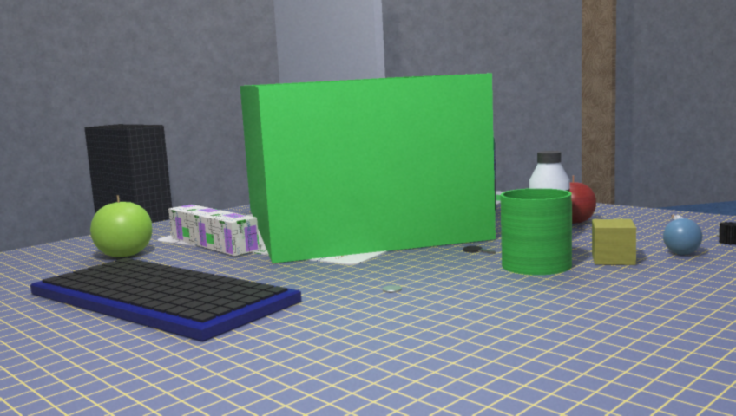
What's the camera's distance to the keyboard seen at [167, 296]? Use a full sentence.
Relative to the camera, the keyboard seen at [167, 296] sits at a depth of 73.3 cm.

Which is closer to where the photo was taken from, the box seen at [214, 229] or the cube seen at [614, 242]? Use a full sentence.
Between the box seen at [214, 229] and the cube seen at [614, 242], the one closer to the camera is the cube.

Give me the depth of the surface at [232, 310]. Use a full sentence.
The z-distance from the camera to the surface at [232, 310] is 68.6 cm.

